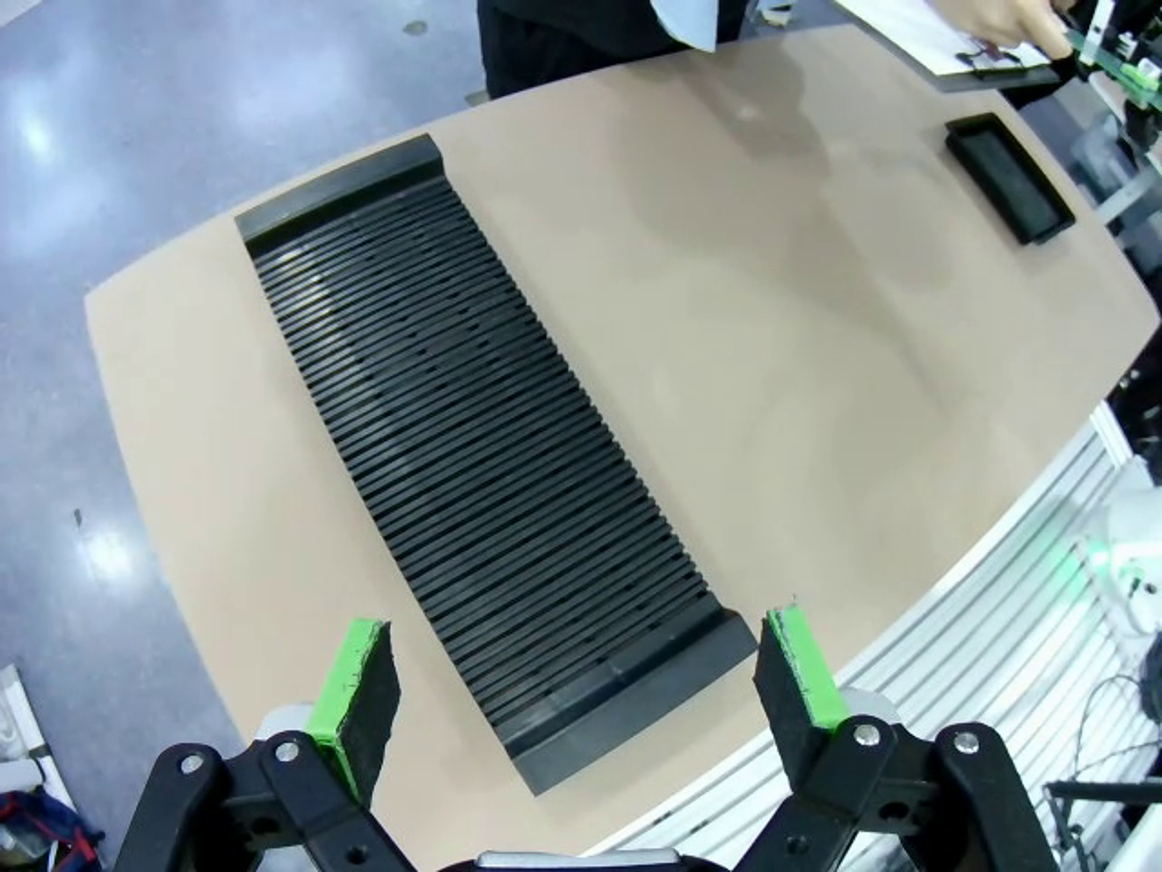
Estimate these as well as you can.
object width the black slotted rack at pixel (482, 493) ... 17.6 cm
